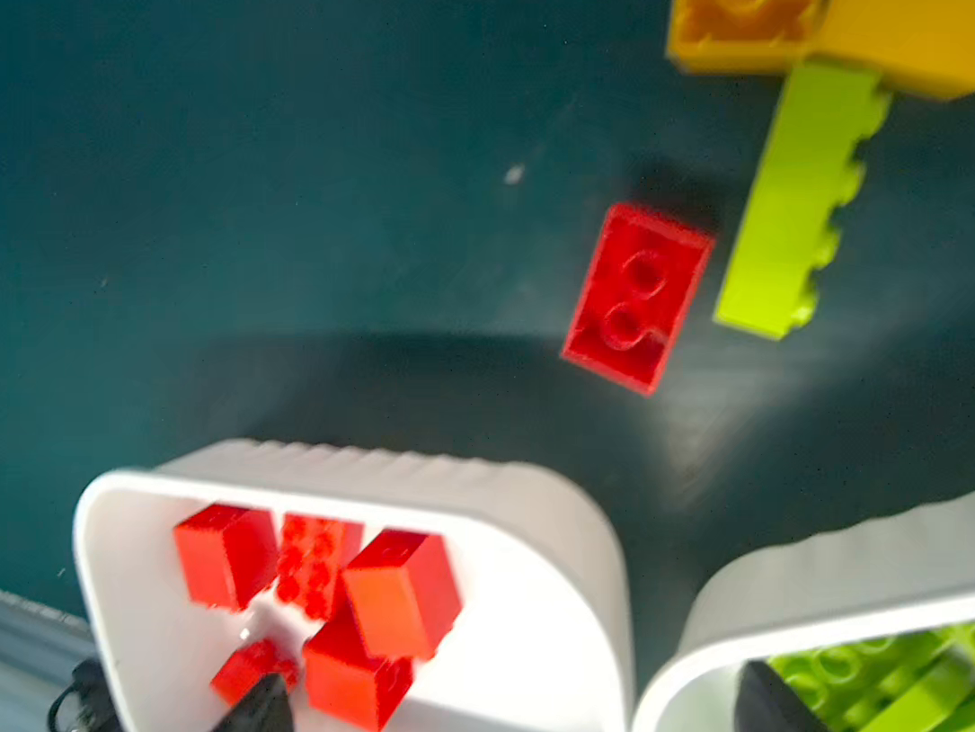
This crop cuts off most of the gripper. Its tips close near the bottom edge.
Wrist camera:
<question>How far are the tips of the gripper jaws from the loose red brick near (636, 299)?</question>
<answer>12.3 cm.</answer>
